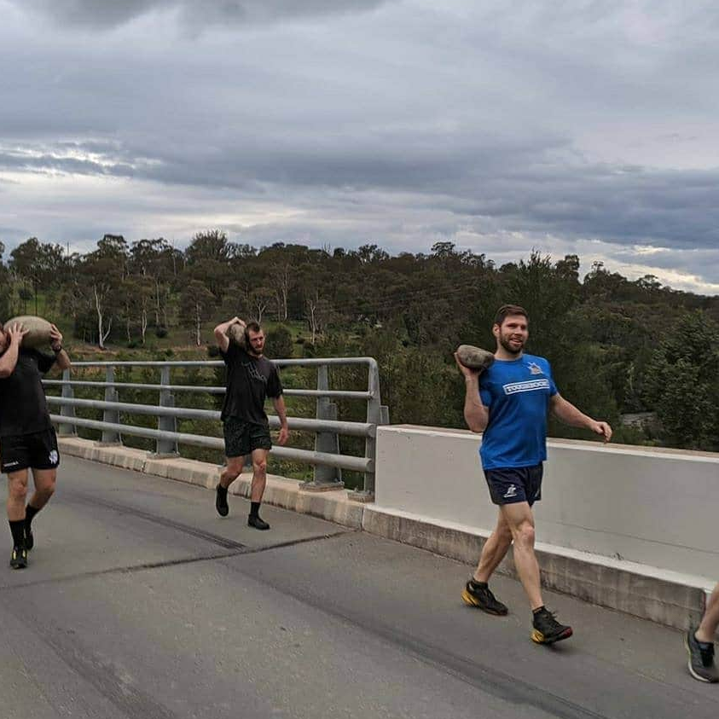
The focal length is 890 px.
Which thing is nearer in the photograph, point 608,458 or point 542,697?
point 542,697

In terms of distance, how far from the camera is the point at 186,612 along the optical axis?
17.7 feet

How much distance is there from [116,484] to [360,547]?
4.47 meters

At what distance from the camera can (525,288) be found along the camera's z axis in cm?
6566

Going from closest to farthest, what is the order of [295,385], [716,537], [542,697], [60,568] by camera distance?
1. [542,697]
2. [716,537]
3. [60,568]
4. [295,385]

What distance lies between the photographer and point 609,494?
5.56m

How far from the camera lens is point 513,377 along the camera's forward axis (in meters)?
5.14

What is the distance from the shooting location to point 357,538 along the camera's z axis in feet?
24.3

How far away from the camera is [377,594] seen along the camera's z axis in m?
5.84

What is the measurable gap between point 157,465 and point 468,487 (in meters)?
5.64

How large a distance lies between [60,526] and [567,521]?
14.9 feet

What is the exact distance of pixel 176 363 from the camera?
10027mm

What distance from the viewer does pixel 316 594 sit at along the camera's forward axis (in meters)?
5.84

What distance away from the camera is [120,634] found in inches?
197

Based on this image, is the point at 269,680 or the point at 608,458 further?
the point at 608,458

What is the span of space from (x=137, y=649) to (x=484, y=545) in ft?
8.53

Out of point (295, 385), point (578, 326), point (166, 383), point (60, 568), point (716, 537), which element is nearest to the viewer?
point (716, 537)

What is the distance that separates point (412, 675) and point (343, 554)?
8.19ft

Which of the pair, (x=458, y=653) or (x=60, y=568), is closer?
(x=458, y=653)

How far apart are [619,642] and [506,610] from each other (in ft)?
2.51

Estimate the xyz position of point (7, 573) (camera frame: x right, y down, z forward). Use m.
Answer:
(-2.49, 1.52, 6.36)

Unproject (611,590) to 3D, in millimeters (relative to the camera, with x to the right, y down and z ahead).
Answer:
(1552, 1422, 5395)

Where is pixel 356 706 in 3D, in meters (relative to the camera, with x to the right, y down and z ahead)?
(-0.02, 1.59, 4.06)
